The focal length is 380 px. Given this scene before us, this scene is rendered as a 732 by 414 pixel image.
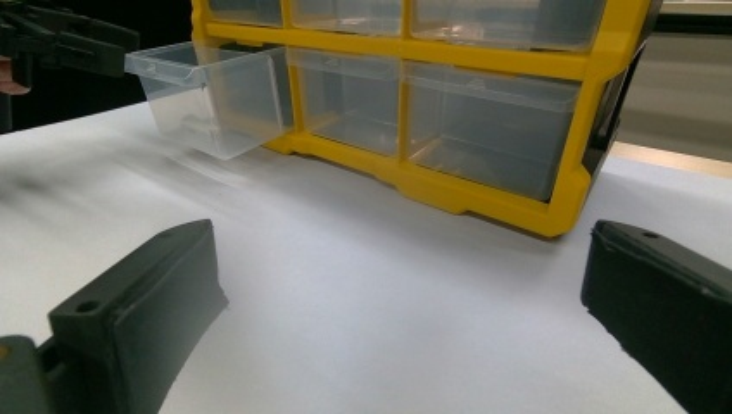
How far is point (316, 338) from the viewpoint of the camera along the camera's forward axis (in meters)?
0.19

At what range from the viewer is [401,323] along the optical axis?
19.9 centimetres

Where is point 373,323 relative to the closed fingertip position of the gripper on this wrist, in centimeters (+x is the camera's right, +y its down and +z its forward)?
(-0.4, 5.6, 8.7)

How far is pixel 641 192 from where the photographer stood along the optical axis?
0.985 ft

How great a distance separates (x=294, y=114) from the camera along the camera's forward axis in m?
0.36

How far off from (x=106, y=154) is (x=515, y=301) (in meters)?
0.43

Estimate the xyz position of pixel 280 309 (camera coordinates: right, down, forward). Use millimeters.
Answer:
(-48, 58, 210)

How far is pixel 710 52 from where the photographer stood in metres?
0.68

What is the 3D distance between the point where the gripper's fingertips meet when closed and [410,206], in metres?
0.19

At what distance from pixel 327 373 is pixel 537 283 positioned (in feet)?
0.43

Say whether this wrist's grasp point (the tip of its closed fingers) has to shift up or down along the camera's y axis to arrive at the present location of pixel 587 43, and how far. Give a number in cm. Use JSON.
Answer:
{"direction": "up", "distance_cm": 9.2}

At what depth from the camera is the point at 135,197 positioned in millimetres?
319

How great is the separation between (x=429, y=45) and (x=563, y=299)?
0.577 feet

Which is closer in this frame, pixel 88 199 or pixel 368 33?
pixel 368 33

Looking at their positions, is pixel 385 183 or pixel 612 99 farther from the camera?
pixel 385 183

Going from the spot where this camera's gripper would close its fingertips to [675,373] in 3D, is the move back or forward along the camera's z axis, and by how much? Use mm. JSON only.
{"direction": "back", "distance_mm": 41}

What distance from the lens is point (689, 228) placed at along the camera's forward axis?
10.25 inches

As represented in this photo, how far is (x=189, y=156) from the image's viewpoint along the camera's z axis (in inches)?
15.30

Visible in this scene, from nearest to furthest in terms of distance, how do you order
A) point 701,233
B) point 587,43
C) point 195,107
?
1. point 587,43
2. point 701,233
3. point 195,107

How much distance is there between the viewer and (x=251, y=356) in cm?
18.5

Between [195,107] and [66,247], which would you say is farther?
[195,107]

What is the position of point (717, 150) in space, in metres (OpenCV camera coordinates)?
(0.692, -0.110, 0.734)

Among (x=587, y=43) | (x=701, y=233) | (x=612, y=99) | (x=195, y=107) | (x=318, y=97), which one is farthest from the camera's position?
(x=318, y=97)

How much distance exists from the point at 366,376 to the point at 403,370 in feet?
0.06

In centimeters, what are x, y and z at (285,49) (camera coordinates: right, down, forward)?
(-7.0, -13.8, 32.7)

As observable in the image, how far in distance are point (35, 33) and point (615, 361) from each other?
0.44m

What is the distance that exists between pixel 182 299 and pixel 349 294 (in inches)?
5.99
